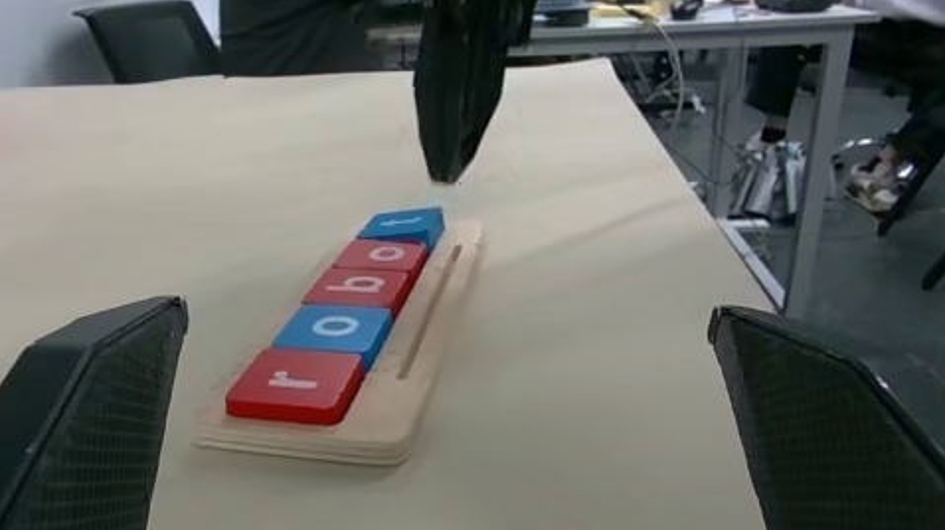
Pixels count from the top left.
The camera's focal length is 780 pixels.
Must the red block at (301, 386) go left or right to be in the horizontal centre of the picture?
Right.
vertically in the picture, does the pale wooden tray at (376, 434) go down or up to reach the blue block at (358, 331)?
Up.
Is the gripper opening of 5 centimetres too narrow to fit around the red block at (301, 386)?
No.
If the red block at (301, 386) had to go to where the blue block at (358, 331) is, what would the move be in the camera's left/right, up/down and forward/back directions? (in cm)
1.3 centimetres right; 1.3 centimetres up; 2.4 centimetres forward.
